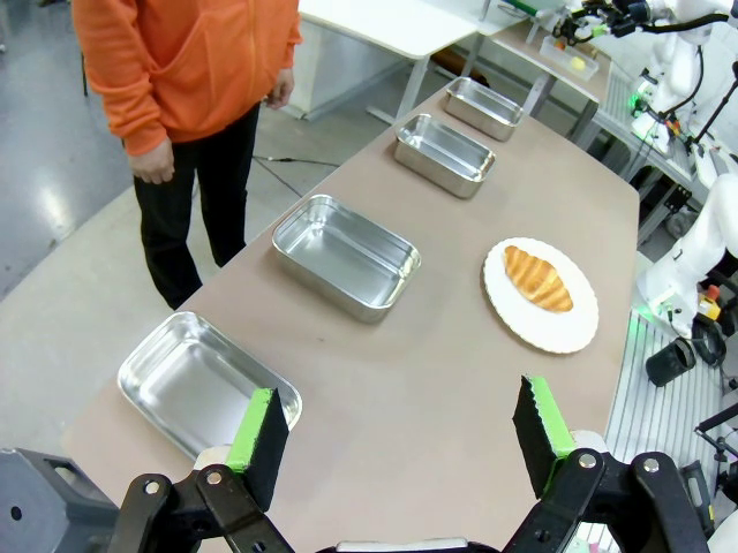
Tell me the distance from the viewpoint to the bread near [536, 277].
Somewhere near 24.7 in.
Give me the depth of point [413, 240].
Looks like 25.9 in.
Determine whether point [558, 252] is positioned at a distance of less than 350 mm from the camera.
No
